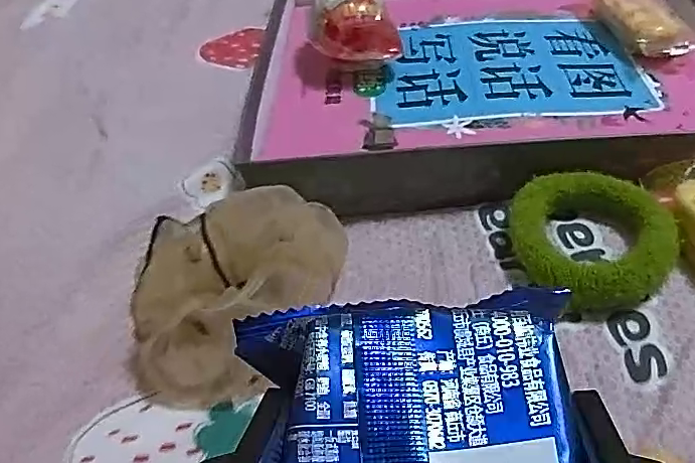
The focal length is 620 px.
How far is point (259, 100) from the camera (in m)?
0.326
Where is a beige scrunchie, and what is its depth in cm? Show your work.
Pixel: (266, 250)
Endpoints: (195, 406), (269, 186)
Size in pixels = sqrt((269 - 195)^2 + (406 - 186)^2) = 232 px
Actual size ≈ 8.6 cm
Distance = focal length * actual size / size in pixels = 620 * 8.6 / 232 = 23.0 cm
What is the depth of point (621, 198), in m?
0.273
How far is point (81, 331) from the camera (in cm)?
23.3
